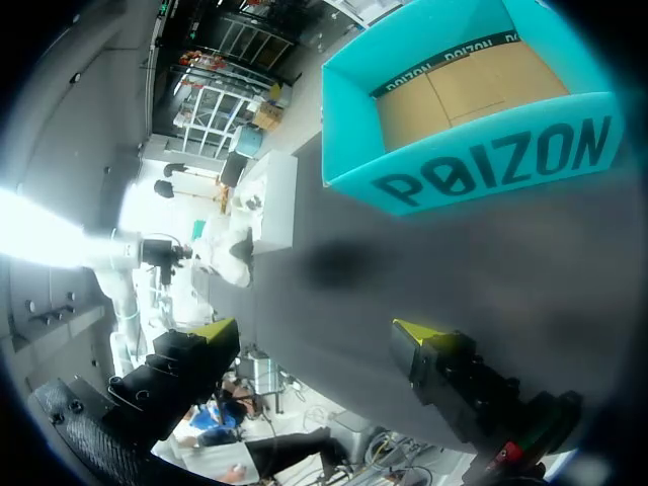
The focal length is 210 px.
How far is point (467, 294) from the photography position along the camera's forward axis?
22.9 centimetres

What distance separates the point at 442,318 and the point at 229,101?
178.65 inches

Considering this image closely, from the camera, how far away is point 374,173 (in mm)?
207

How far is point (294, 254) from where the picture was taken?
58.9 centimetres

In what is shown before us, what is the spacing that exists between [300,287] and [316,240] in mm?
131

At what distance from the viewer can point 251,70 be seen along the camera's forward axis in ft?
8.026

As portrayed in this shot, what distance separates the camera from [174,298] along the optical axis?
11.322ft

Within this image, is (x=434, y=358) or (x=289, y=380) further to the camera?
(x=289, y=380)

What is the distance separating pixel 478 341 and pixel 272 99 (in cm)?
352.7

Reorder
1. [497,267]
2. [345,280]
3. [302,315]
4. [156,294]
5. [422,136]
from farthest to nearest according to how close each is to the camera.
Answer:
[156,294], [302,315], [345,280], [422,136], [497,267]

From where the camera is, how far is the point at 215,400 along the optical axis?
1.593 m

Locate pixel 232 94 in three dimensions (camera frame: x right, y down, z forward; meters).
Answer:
(-1.275, -2.267, 2.442)

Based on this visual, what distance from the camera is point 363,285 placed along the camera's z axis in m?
0.381

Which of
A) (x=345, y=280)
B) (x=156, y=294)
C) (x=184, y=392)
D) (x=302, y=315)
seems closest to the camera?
(x=184, y=392)

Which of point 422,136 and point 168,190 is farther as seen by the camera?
point 168,190

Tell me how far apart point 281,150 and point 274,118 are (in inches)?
27.37

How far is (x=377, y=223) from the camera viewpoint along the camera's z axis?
1.227 ft

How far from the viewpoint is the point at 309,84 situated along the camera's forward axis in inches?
93.43

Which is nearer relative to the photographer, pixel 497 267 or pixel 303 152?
pixel 497 267

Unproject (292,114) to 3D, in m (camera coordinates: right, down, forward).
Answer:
(-0.360, -1.867, 2.640)

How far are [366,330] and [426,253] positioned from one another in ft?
0.579

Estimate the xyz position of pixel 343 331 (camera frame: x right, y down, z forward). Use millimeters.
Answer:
(53, 174, 405)

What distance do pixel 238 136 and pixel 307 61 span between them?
1.801m
